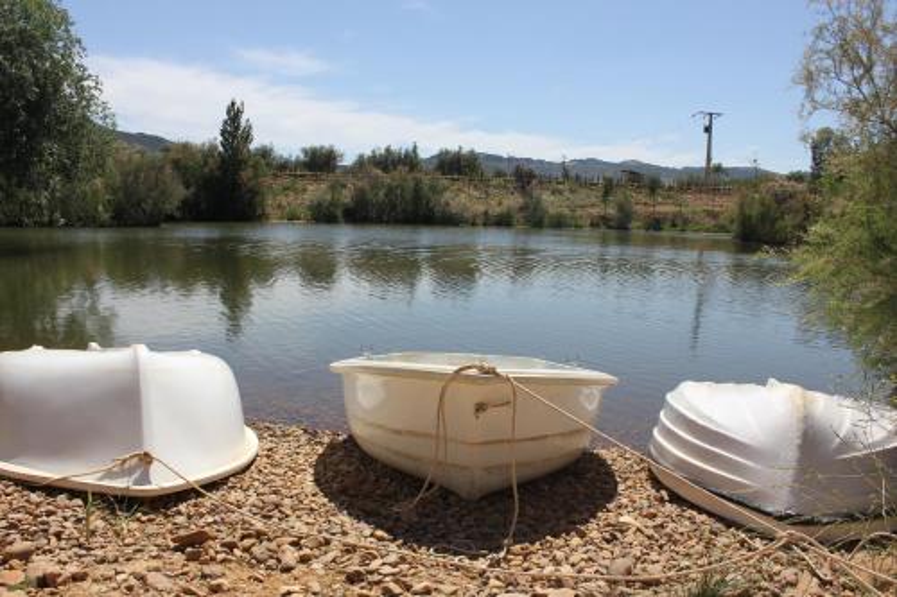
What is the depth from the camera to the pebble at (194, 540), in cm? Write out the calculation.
Edge pixels: (172, 544), (211, 534)
Actual size across the line of sight ≈ 26.3 cm
Size in the image = √((211 - 172)² + (544 - 534)²) = 40 px
Focal length ≈ 770 px
Distance = focal length · actual size / size in the image = 770 · 26.3 / 40 = 506.3 cm
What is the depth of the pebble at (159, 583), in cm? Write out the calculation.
Edge pixels: (143, 575), (175, 588)
Actual size across the line of sight ≈ 19.6 cm
Size in the image = √((175 - 143)² + (588 - 575)²) = 35 px
Distance = focal length · actual size / size in the image = 770 · 19.6 / 35 = 431.2 cm
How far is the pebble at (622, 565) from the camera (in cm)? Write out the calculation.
Edge pixels: (608, 566), (633, 566)
Actual size across the line of sight ≈ 16.7 cm
Size in the image = 633 - 608 = 25 px
Distance = focal length · actual size / size in the image = 770 · 16.7 / 25 = 514.4 cm
